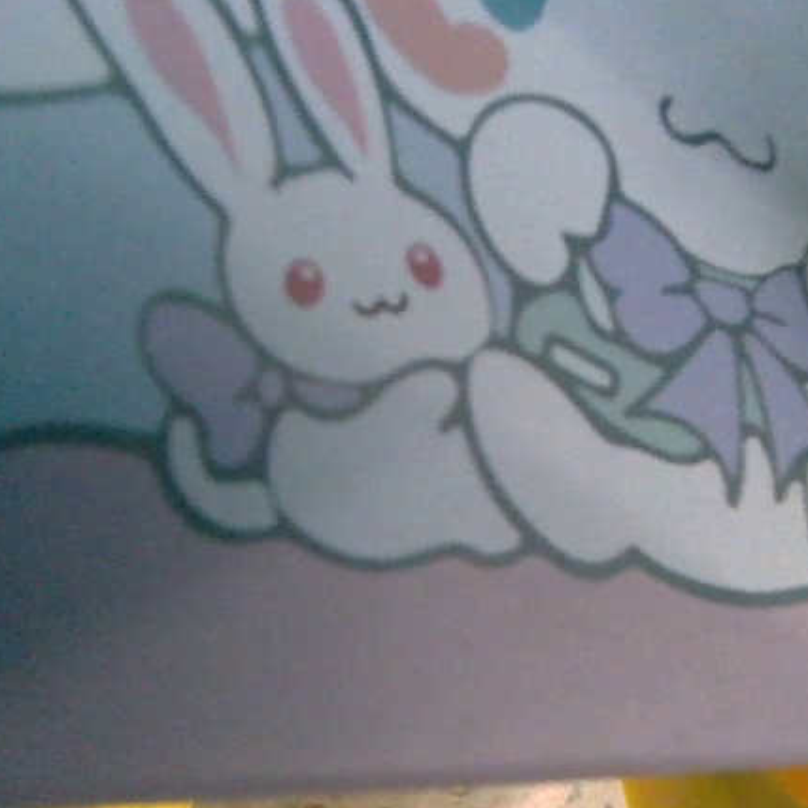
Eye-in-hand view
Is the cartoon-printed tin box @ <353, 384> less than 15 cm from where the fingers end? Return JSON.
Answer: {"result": true}
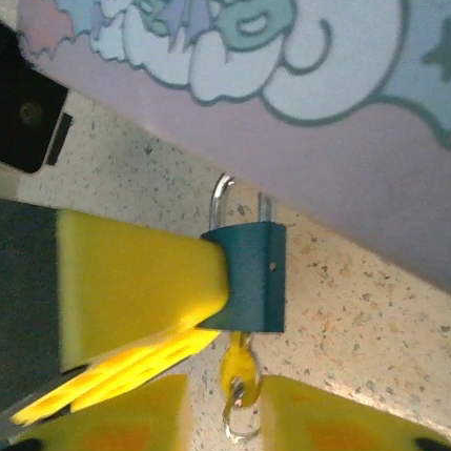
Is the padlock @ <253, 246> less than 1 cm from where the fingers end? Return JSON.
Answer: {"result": false}
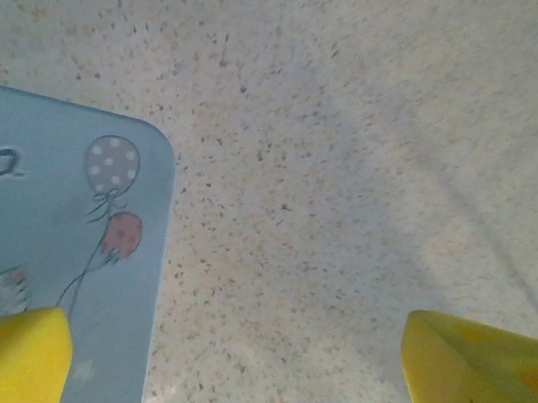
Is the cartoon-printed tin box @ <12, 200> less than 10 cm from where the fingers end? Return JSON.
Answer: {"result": true}
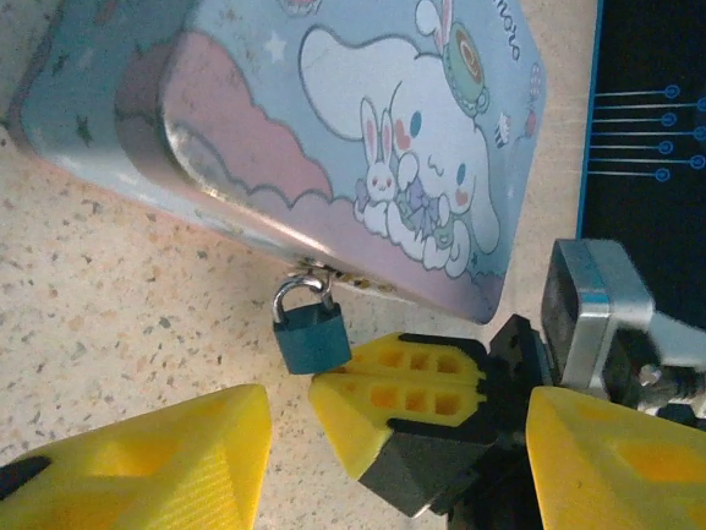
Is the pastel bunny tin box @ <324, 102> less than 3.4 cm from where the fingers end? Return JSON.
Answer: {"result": false}
